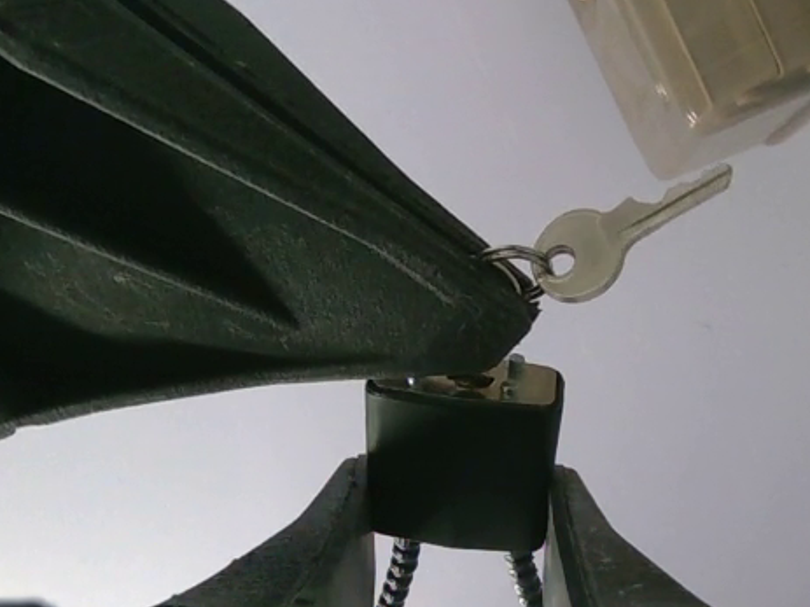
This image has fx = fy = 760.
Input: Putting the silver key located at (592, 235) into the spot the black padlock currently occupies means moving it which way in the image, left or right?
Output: left
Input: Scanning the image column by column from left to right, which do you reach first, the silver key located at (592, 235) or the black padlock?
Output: the black padlock
